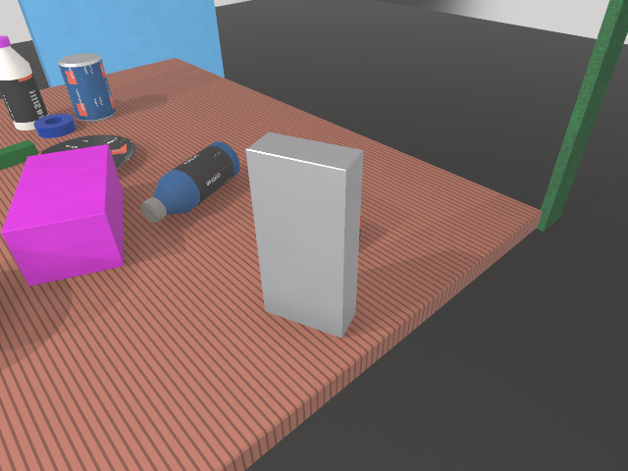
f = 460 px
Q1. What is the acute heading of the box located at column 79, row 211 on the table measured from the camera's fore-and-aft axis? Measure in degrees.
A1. 18 deg

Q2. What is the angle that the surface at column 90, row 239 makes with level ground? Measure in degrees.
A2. 90 deg

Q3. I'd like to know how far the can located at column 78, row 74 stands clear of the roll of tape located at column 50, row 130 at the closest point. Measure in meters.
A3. 0.014 meters

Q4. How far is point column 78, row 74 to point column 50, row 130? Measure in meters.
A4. 0.113 meters

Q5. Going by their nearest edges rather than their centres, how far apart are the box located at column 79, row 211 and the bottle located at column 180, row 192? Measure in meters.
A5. 0.029 meters

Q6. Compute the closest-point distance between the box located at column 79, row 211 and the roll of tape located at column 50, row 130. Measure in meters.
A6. 0.241 meters

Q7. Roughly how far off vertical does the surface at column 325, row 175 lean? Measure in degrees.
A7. 0 deg

